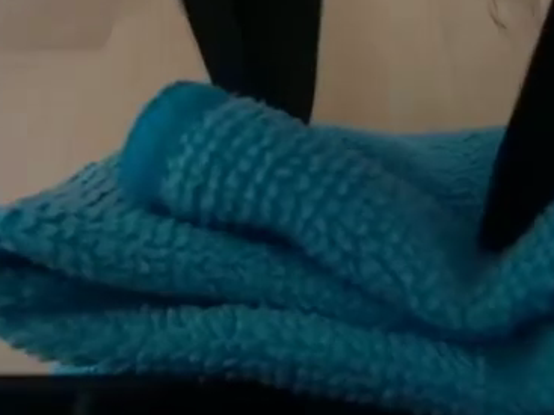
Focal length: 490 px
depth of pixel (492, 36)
about 0.123 metres
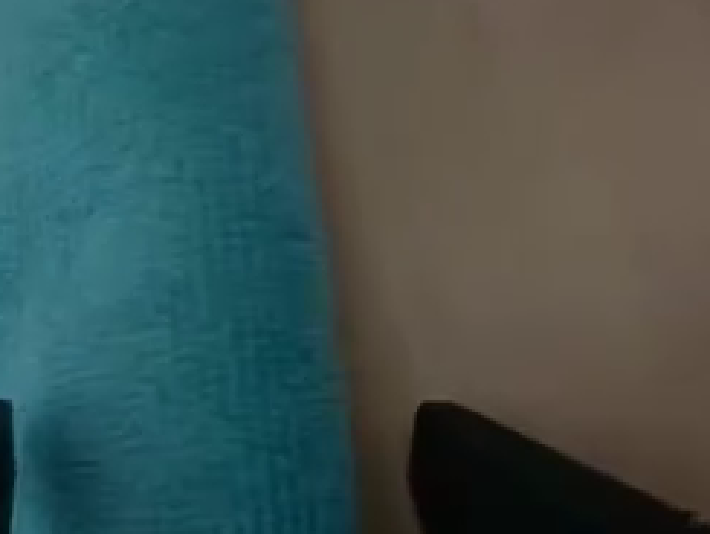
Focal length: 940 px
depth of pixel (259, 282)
about 0.117 metres
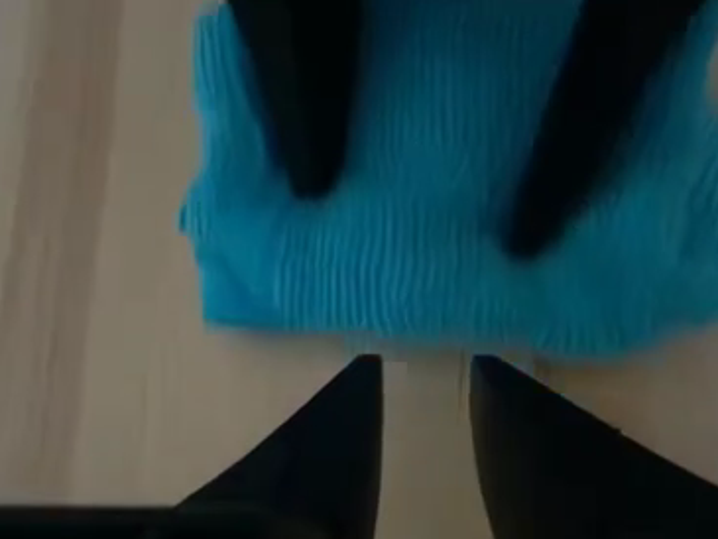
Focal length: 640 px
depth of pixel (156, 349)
about 0.153 metres
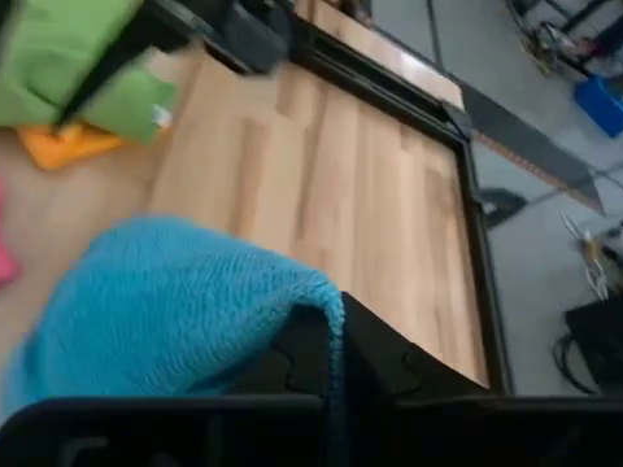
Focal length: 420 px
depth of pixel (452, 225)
about 0.550 metres
